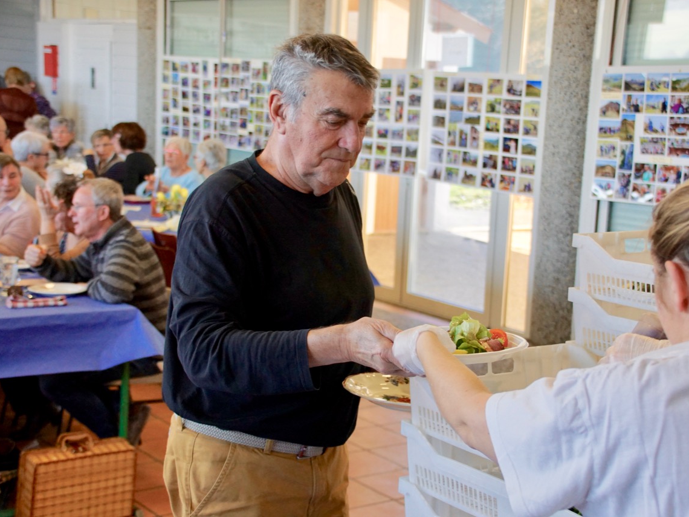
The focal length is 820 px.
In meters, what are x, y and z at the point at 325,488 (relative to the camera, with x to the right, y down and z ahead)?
(-0.04, 0.50, 1.78)

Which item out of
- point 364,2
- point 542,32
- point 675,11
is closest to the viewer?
point 675,11

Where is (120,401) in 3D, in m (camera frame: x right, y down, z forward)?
(-0.97, 0.62, 3.57)

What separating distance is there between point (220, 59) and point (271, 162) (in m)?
6.39

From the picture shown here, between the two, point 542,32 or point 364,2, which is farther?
point 364,2

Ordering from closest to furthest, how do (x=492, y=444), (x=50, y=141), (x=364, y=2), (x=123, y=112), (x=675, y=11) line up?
(x=492, y=444)
(x=675, y=11)
(x=364, y=2)
(x=50, y=141)
(x=123, y=112)

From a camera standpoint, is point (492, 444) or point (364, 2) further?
point (364, 2)

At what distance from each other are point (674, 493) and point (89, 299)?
9.41 feet

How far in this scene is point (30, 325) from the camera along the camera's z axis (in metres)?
3.16

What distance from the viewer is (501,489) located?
1.53 meters

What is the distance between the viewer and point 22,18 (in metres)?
12.7

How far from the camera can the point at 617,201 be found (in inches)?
174

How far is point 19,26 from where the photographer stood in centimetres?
1271

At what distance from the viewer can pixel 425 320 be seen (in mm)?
5828

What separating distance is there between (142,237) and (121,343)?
56 centimetres

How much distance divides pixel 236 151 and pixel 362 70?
645 cm

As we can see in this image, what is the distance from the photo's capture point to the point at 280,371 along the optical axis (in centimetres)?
144

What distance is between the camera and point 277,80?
1.60m

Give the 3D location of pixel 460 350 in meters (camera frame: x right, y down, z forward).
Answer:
(0.24, 0.19, 1.70)

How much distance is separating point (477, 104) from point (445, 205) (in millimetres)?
819

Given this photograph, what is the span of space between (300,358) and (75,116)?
1129cm

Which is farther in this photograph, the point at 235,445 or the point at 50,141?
the point at 50,141

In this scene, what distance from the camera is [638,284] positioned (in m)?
2.40
